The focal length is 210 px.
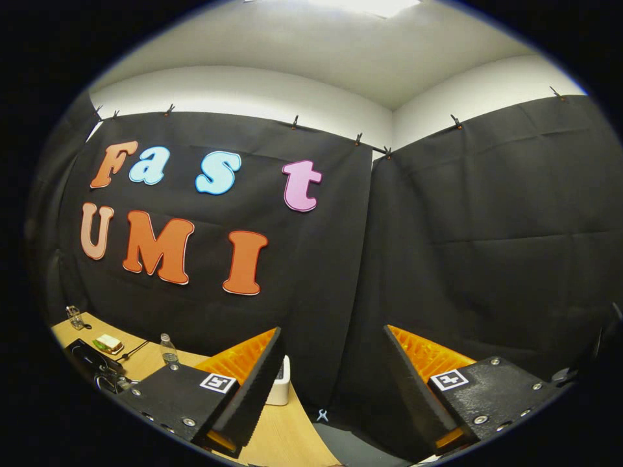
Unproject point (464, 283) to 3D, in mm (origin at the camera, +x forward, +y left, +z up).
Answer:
(488, -461, -174)

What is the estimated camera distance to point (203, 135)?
0.821 m

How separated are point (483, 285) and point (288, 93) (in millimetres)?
2298

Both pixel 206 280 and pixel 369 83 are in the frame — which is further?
pixel 369 83

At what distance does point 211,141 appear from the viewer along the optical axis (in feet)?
2.716

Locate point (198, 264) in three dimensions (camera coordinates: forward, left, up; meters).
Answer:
(0.749, 0.466, -0.138)

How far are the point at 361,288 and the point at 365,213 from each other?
39.4 cm

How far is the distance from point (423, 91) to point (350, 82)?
816 mm

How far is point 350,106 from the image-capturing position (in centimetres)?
185.5

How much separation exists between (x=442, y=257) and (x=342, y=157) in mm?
730

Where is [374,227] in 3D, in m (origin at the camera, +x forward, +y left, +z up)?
(0.922, -0.290, 0.033)

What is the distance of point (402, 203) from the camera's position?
0.848 metres

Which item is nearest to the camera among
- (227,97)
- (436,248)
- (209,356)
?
(436,248)

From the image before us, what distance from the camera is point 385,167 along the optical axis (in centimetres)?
100.8

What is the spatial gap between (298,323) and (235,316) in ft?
0.911

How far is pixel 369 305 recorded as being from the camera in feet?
2.635

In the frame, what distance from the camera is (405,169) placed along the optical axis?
87.8 cm

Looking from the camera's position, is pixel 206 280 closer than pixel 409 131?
Yes

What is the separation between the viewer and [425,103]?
1.443 m

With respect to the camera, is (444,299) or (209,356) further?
(209,356)

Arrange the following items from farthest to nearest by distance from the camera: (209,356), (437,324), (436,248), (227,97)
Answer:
(227,97) → (209,356) → (436,248) → (437,324)

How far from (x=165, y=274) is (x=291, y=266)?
1.831ft

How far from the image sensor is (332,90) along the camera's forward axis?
1793 mm
